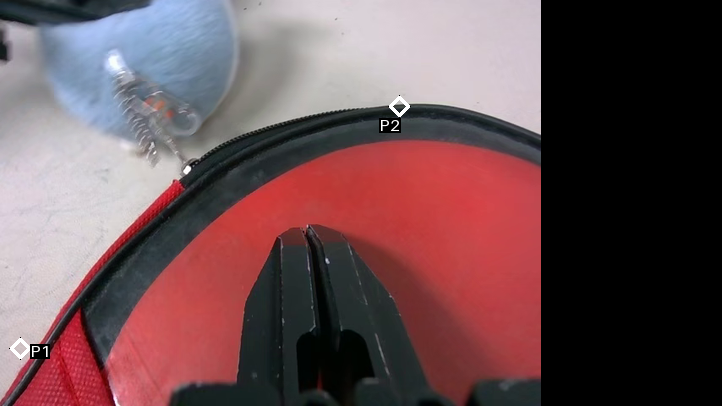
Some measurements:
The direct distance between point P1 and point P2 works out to 0.175 m.
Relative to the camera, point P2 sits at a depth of 0.128 m.
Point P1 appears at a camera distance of 0.130 m.
